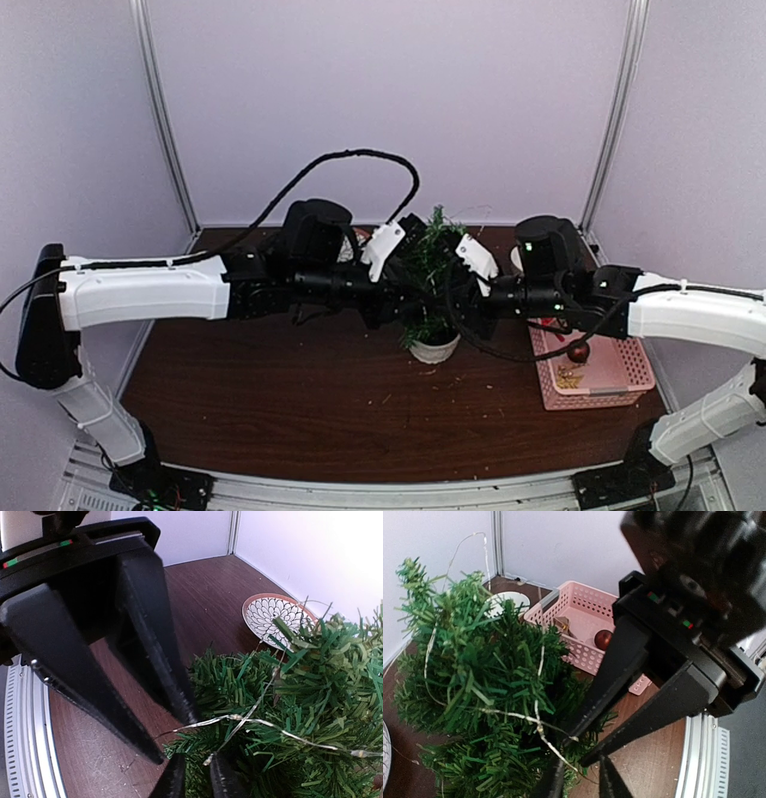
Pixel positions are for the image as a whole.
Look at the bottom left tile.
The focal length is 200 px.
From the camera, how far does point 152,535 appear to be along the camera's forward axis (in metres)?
0.096

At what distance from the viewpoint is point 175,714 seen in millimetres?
94

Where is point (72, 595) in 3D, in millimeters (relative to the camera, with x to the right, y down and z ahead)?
(-50, -24, 70)

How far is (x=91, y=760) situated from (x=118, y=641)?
27.3cm

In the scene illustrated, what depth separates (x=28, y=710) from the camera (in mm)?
305

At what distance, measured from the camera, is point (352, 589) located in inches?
15.97

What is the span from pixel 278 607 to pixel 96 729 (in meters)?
0.511

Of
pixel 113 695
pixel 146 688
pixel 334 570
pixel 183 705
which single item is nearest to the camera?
pixel 113 695

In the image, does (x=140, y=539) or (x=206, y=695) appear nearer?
(x=140, y=539)

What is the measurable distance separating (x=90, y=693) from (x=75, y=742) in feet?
1.035

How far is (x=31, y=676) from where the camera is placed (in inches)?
14.04

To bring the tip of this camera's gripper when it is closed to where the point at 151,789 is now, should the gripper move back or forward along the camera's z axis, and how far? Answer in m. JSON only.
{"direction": "forward", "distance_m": 0.156}

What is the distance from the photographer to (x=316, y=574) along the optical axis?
0.495 metres

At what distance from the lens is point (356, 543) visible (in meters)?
0.339

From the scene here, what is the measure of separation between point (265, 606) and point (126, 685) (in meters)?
0.391

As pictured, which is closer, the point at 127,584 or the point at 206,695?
the point at 127,584

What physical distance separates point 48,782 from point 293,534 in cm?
84.7

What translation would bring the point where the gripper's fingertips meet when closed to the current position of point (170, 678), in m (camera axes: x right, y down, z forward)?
(-0.011, -0.044, -0.012)

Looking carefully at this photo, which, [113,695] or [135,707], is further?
[135,707]

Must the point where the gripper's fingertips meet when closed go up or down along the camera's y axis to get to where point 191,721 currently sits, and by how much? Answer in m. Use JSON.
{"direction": "up", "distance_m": 0.024}

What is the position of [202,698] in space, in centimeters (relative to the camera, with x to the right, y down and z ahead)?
(0.5, 2.7, 11.9)

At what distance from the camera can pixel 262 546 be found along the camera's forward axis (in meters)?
0.642

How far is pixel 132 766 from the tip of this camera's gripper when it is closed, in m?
0.236

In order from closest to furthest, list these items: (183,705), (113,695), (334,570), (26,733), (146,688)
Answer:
(113,695)
(183,705)
(146,688)
(26,733)
(334,570)

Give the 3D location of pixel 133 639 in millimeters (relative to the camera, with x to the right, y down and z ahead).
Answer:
(-35, -8, 113)

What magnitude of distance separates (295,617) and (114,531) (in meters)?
0.509

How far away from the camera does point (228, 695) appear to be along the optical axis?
117mm
